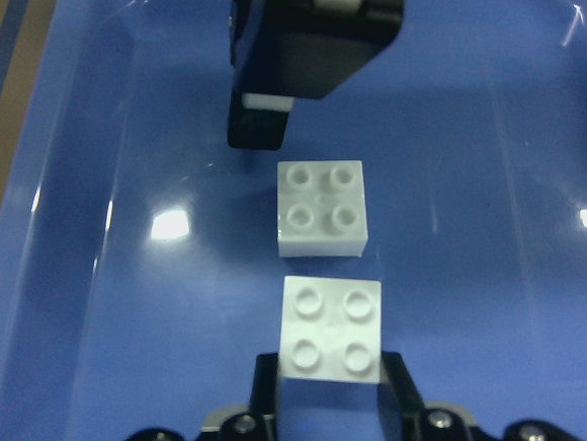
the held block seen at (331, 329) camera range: 14.9 centimetres
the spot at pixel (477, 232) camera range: 18.8 centimetres
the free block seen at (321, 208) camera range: 16.8 centimetres
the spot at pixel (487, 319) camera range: 17.5 centimetres
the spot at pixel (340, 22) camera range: 8.6 centimetres
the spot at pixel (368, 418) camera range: 11.6 centimetres
